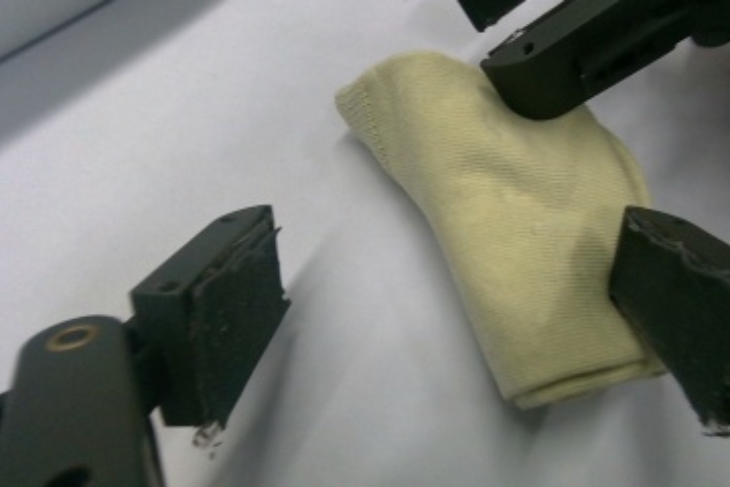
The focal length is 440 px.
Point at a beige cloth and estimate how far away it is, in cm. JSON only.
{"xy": [520, 185], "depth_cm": 9.4}
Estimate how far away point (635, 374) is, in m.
0.09
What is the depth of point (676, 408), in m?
0.11
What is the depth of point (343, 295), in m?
0.11
